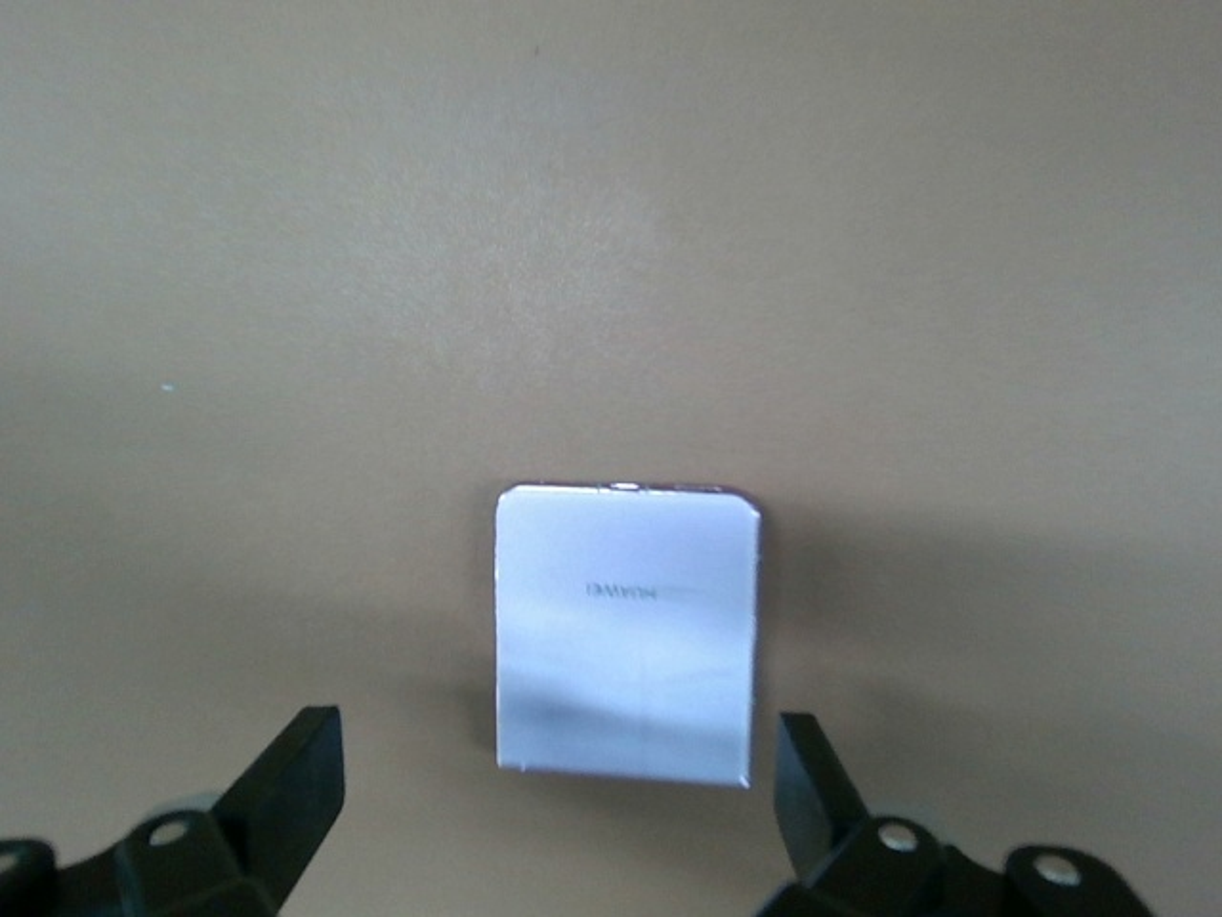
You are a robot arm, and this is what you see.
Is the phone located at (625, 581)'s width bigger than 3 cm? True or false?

true

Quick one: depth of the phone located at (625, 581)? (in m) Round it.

0.21 m

